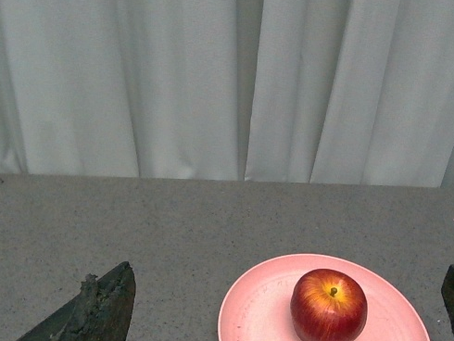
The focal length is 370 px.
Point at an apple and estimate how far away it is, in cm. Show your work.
Location: (328, 310)
Endpoints: (298, 280), (355, 337)
Apparent size = sqrt((355 - 298)**2 + (337 - 280)**2) = 81 px
Actual size ~ 7.8 cm
Distance from the camera = focal length * actual size / apparent size = 370 * 7.8 / 81 = 35.6 cm
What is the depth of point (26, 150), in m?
0.668
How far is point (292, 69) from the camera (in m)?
0.589
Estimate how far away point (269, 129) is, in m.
0.643
